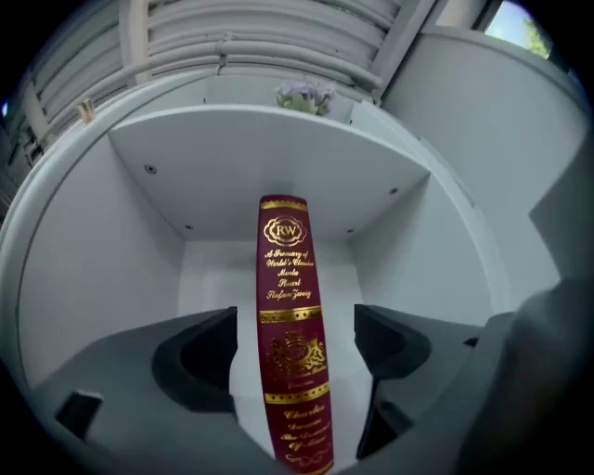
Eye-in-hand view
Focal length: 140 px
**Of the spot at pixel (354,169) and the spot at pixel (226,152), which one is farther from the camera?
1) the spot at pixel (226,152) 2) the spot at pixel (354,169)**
2)

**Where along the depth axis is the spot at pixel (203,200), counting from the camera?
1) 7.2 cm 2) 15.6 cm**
2)

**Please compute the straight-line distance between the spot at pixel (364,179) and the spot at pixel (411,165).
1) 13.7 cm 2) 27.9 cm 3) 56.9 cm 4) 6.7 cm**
4)

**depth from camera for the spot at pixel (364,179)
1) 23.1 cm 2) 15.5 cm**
2)

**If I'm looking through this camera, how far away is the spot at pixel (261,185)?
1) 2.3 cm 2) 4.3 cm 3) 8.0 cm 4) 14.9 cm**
4)

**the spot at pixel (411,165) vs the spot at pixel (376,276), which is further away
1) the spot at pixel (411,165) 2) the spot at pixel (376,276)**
2)

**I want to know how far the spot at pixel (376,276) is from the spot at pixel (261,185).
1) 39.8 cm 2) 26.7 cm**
2)

